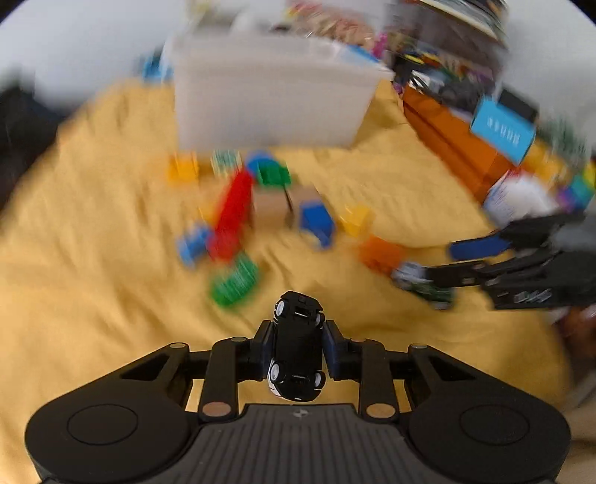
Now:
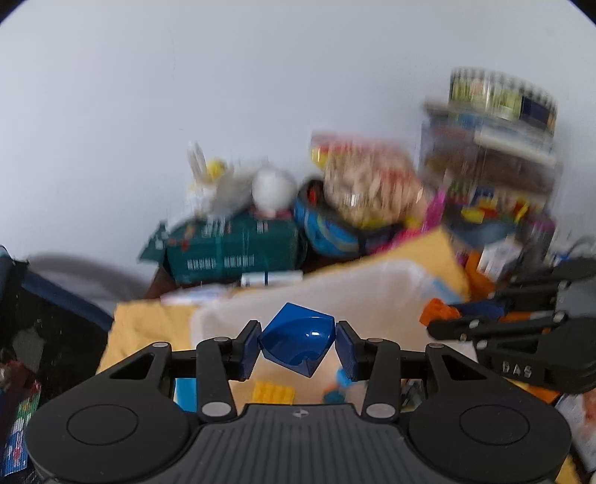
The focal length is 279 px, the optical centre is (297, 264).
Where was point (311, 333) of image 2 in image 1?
moved
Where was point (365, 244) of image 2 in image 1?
hidden
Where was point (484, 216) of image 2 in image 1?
[426, 63]
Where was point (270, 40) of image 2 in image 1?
out of view
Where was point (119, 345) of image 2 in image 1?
[103, 102]
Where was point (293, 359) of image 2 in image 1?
moved
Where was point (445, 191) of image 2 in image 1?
[396, 45]
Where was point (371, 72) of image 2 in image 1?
out of view
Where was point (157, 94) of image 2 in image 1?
out of view
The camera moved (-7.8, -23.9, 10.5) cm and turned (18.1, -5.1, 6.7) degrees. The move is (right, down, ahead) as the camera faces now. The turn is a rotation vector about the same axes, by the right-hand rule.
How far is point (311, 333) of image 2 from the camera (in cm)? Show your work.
Same point in image 1: it moved, so can't triangulate
Depth: about 13.7 cm
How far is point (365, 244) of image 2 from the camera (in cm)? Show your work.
Same point in image 1: hidden, so can't triangulate
Depth: about 53.4 cm
